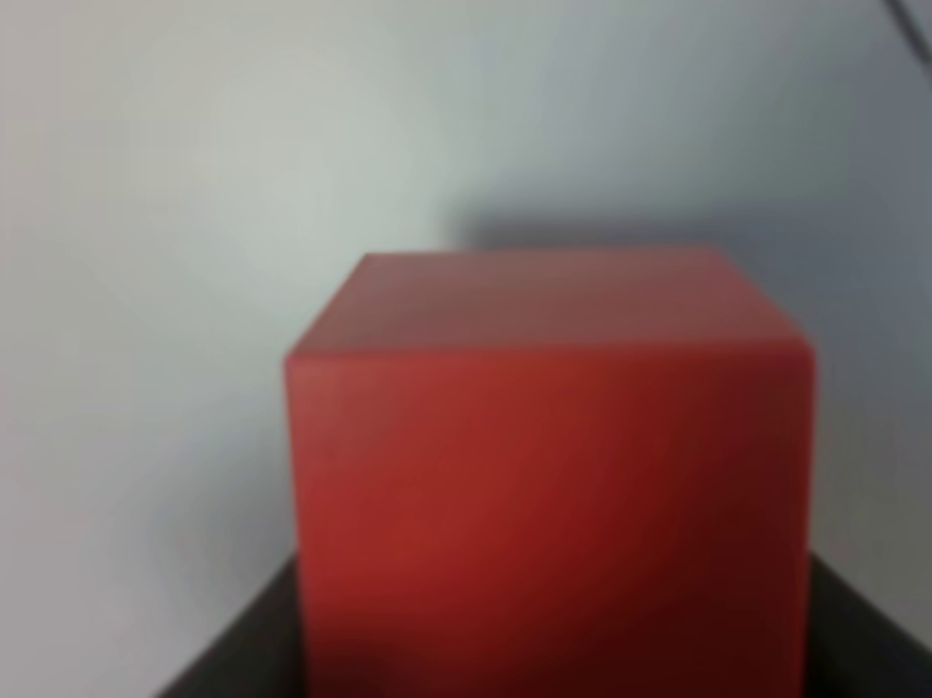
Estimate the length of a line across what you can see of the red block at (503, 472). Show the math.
True span ≈ 4.3 cm
Endpoints: (295, 472), (809, 472)
Apparent span = 809 - 295 = 514 px
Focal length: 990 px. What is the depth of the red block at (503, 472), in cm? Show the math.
Distance from the camera = focal length · true span / apparent span = 990 · 4.3 / 514 = 8.3 cm
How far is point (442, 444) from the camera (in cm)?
8.3
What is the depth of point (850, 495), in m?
0.152
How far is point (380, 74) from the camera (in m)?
0.138
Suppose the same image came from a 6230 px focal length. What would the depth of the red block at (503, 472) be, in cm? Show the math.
Distance from the camera = focal length · true span / apparent span = 6230 · 4.3 / 514 = 52.1 cm
